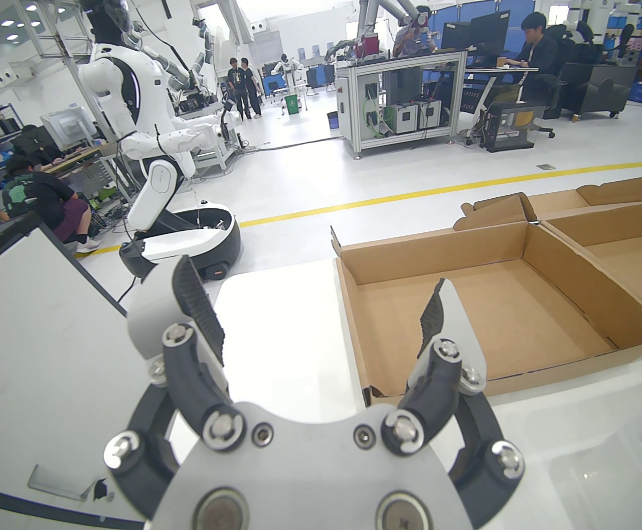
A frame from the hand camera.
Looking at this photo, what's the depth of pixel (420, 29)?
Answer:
249 centimeters
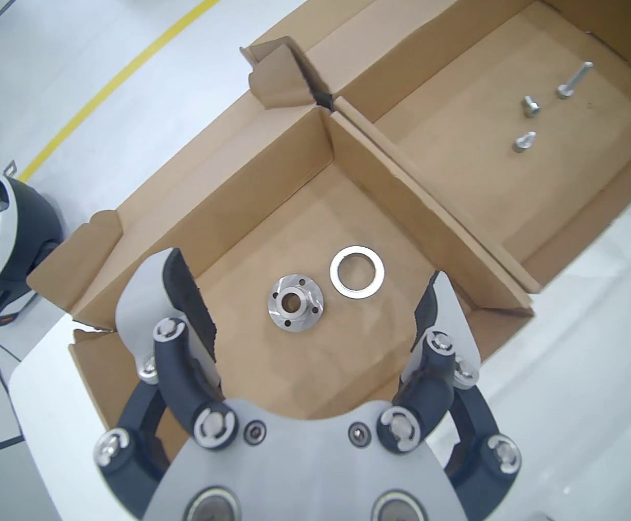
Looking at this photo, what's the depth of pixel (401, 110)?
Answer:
26 centimeters
